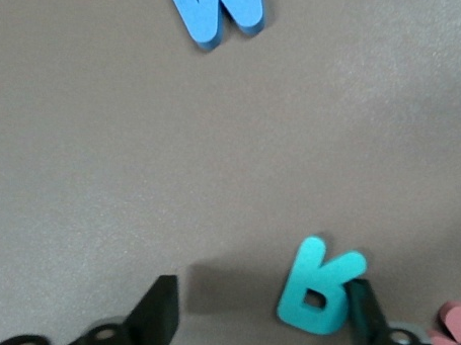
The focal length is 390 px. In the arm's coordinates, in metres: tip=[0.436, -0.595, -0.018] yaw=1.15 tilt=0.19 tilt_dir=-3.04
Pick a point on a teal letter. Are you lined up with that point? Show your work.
Teal letter: at (317, 286)
Going straight down, the gripper lands at: (263, 305)
Gap right in the picture ≈ 0.023 m
Gap up in the picture ≈ 0.012 m
Picture right, in the arm's axes = (cos(yaw), sin(yaw)) = (cos(1.15), sin(1.15)) = (0.408, 0.913)
Picture up, in the arm's axes = (-sin(yaw), cos(yaw)) = (-0.913, 0.408)
Move = gap right · picture right + gap up · picture up = 0.023 · (0.408, 0.913) + 0.012 · (-0.913, 0.408) = (-0.002, 0.026) m
Target = tip + move = (0.436, -0.595) + (-0.002, 0.026) = (0.434, -0.569) m
Distance to move = √((-0.002)² + 0.026²) = 0.026 m
Lined up (within 0.02 m)? 0.026 ≥ 0.02, so no
